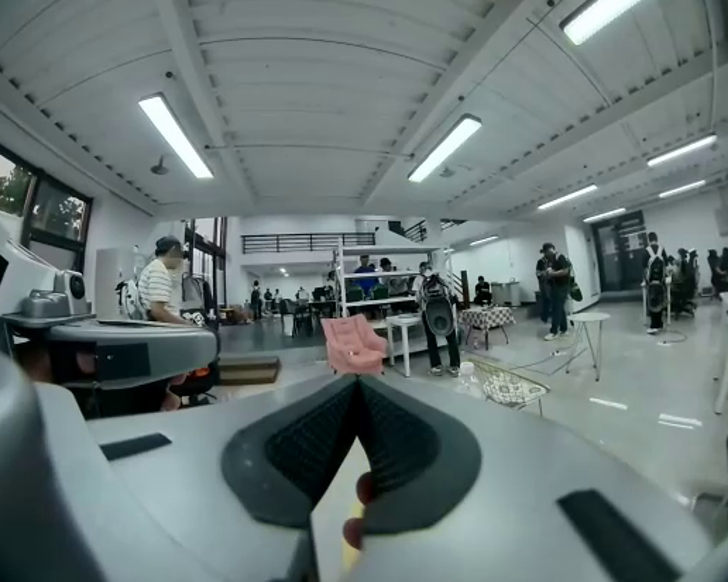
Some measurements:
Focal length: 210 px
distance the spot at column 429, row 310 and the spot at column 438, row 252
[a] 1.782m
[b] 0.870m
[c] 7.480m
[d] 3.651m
a
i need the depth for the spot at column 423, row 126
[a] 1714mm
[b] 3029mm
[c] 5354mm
a
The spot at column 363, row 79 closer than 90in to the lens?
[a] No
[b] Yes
b
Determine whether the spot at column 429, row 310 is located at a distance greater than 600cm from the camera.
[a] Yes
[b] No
b
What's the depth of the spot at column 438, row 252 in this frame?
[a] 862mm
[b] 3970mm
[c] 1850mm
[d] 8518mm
b
